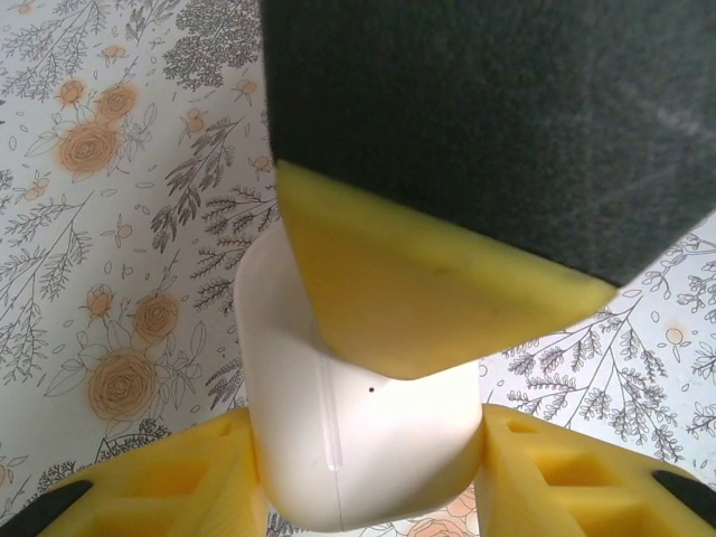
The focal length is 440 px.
Taking depth into account, the spot at pixel <467, 502> and the charging case @ <280, 336> are 193 millimetres apart.
In the real scene, the spot at pixel <118, 365> and the spot at pixel <196, 473> are separated by 219 millimetres, point to point.
From the viewpoint of this photo, the charging case @ <280, 336> is 73 millimetres away.
The spot at pixel <170, 393> sits 245 millimetres from the camera.
